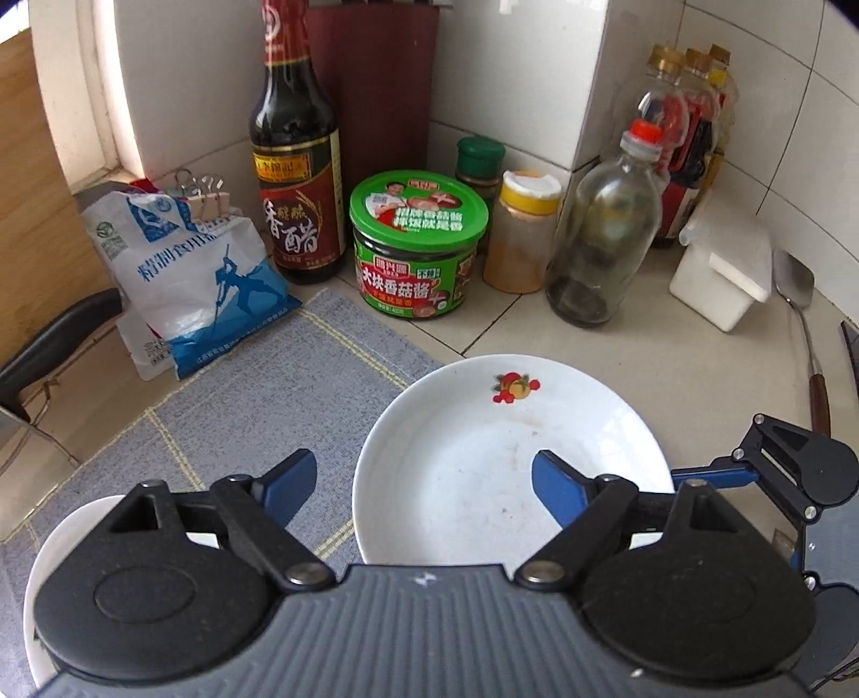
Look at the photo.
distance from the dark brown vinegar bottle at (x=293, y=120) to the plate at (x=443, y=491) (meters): 0.26
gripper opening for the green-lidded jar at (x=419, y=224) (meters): 0.09
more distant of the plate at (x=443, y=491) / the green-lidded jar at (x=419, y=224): green-lidded jar
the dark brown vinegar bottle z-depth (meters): 0.23
